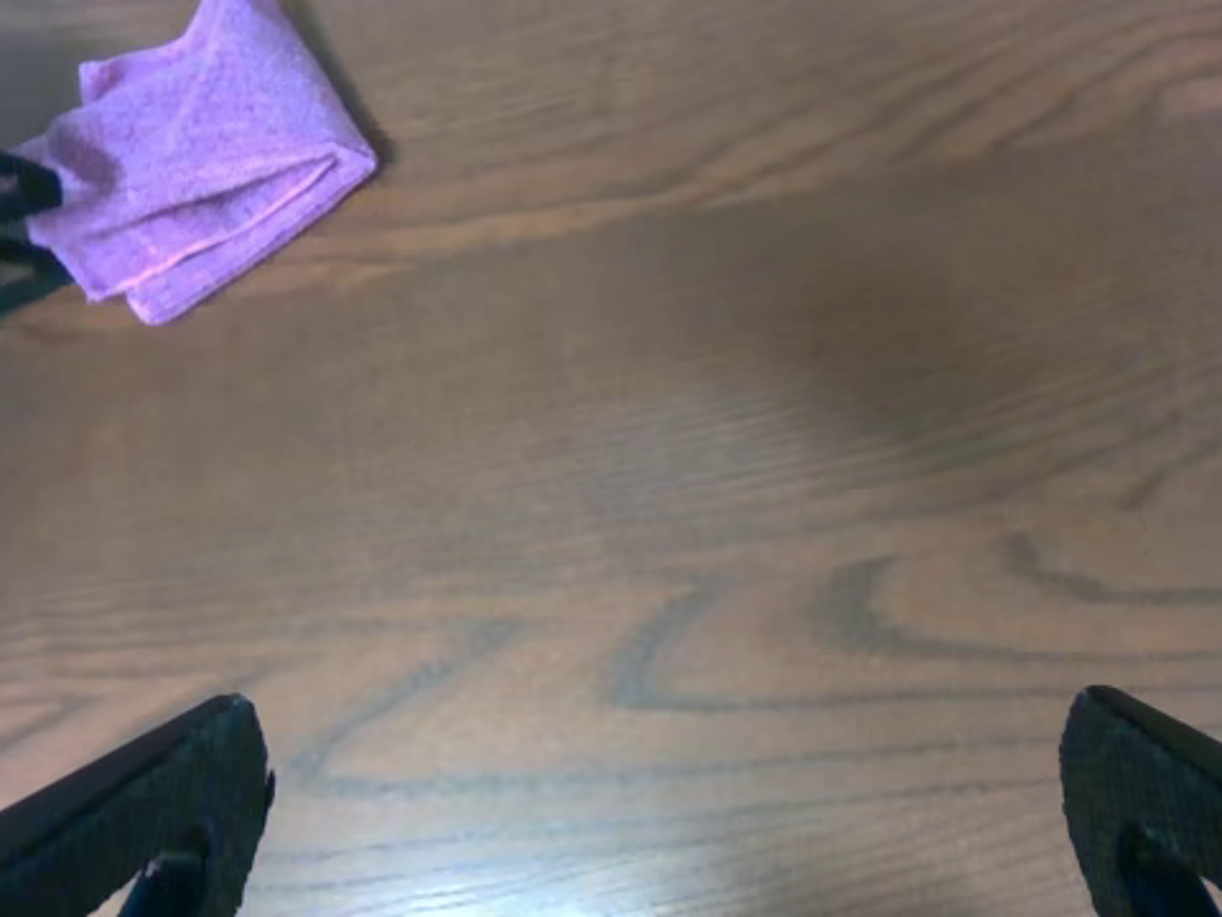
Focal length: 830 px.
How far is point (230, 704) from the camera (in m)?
0.093
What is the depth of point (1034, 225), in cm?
37.6
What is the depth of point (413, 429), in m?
0.379
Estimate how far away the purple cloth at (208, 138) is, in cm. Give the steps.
Real span ≈ 15.1 cm
Opposite edges: (47, 246), (316, 66)
Span in the image = √((316 - 47)² + (246 - 66)²) = 324 px
Distance = focal length · real span / span in the image = 830 · 15.1 / 324 = 38.7 cm
